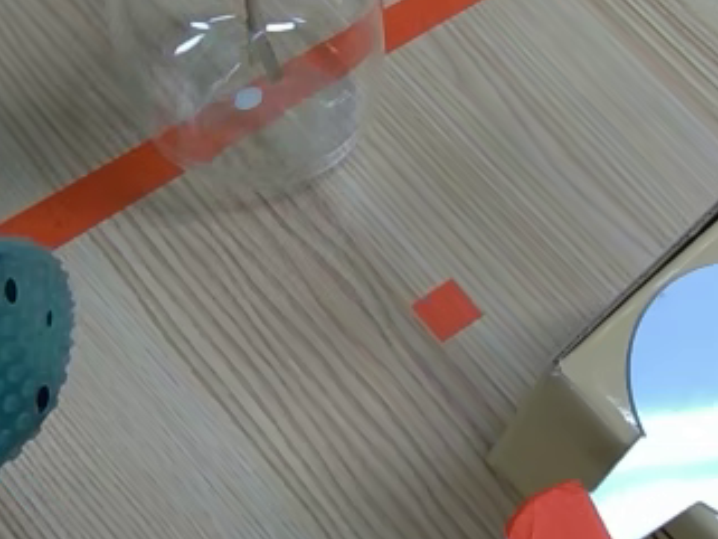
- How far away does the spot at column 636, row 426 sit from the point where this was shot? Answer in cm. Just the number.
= 20.5
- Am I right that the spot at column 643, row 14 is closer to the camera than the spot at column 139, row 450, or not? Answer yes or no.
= no
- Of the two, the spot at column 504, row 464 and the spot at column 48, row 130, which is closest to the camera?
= spot at column 504, row 464
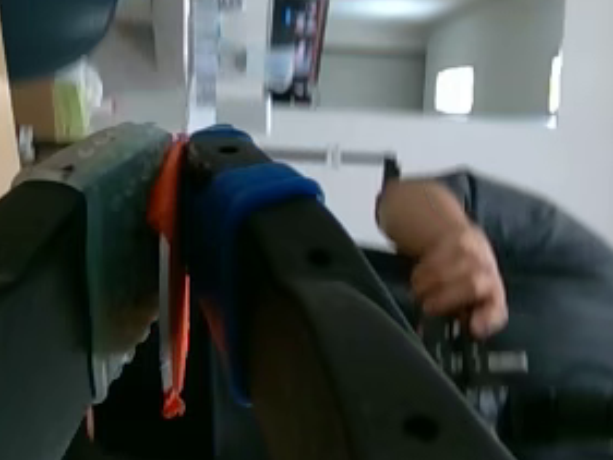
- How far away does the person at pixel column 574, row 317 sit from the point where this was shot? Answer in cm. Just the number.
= 109.5
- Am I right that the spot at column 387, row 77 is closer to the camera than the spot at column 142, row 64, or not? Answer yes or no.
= no
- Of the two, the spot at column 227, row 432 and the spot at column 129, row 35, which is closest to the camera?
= spot at column 227, row 432
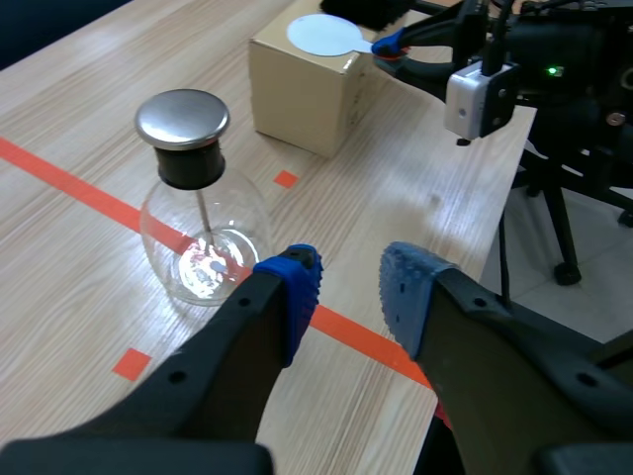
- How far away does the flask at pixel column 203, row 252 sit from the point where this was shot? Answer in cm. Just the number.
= 26.1
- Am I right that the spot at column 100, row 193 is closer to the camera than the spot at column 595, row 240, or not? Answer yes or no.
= yes
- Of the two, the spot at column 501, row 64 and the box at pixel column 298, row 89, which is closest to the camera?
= spot at column 501, row 64
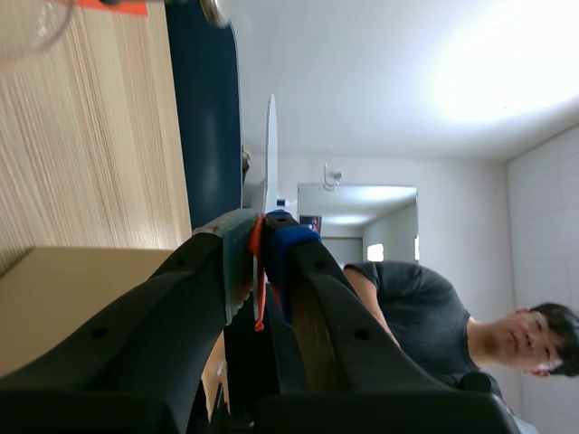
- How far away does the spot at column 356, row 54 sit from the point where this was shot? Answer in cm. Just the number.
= 146.6
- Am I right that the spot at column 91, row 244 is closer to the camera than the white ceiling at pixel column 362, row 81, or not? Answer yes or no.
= yes
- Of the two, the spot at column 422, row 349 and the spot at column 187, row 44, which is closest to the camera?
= spot at column 187, row 44
